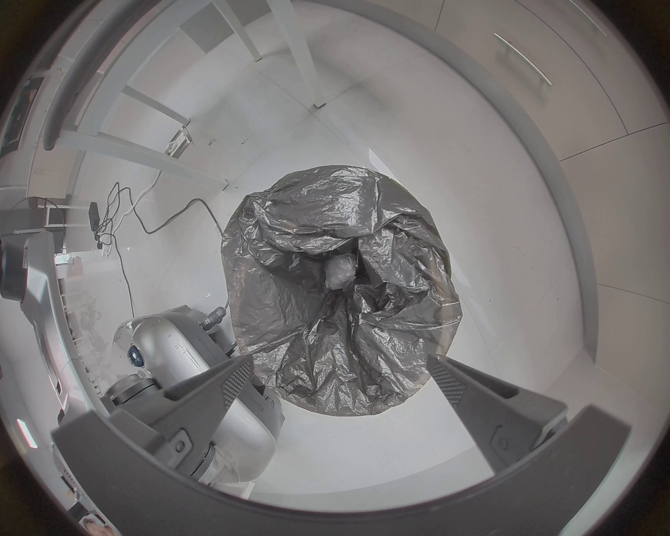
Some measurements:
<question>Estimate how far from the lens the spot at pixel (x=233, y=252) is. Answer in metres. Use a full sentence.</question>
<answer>The distance from the camera to the spot at pixel (x=233, y=252) is 0.154 m.</answer>
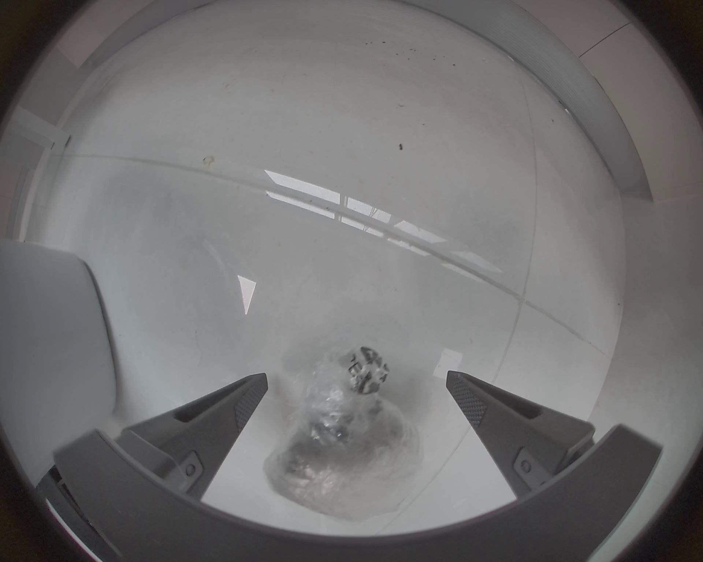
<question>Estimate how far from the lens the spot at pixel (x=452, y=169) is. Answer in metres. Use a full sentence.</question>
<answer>The distance from the camera to the spot at pixel (x=452, y=169) is 0.114 m.</answer>
